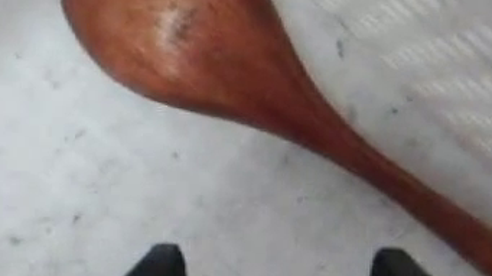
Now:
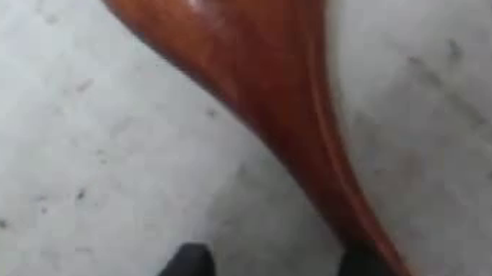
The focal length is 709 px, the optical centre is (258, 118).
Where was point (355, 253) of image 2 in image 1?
on the gripper
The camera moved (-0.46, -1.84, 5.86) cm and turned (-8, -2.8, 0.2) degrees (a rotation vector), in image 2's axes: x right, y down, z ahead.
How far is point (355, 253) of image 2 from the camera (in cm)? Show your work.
Match in image 1: it moves with the camera, so can't triangulate
Depth ≈ 11.2 cm
